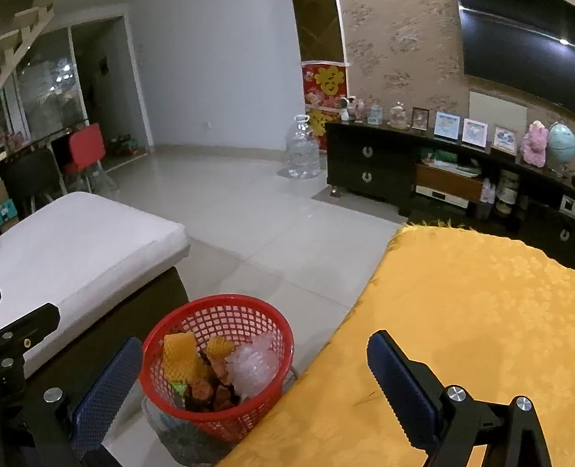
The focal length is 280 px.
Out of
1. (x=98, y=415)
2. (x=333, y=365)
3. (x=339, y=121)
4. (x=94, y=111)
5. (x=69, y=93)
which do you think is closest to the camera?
(x=98, y=415)

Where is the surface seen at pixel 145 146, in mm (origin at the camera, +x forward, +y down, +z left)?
(3458, -1270, 1947)

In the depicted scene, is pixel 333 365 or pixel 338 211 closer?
pixel 333 365

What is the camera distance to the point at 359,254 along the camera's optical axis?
3.789 feet

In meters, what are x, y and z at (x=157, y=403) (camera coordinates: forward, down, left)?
(0.253, 0.193, 0.145)

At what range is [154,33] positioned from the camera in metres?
2.34

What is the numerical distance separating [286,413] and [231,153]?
8.494ft

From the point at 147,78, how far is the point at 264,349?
3632 mm

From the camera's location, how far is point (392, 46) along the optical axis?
4.449ft

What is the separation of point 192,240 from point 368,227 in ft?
2.86

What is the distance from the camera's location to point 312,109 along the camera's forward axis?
1882 mm

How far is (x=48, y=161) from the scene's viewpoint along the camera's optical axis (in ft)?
5.12

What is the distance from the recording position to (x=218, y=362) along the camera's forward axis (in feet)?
1.20

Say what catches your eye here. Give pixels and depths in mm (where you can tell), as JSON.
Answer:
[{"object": "yellow-covered table", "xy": [462, 324], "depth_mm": 344}, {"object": "white-cushioned seat", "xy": [70, 250], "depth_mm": 515}, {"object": "red mesh basket", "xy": [218, 310]}]

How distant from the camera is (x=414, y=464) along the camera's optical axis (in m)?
0.19

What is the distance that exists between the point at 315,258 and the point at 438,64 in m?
1.36

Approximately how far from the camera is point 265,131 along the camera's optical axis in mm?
2302

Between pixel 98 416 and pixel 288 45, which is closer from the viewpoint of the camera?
pixel 98 416
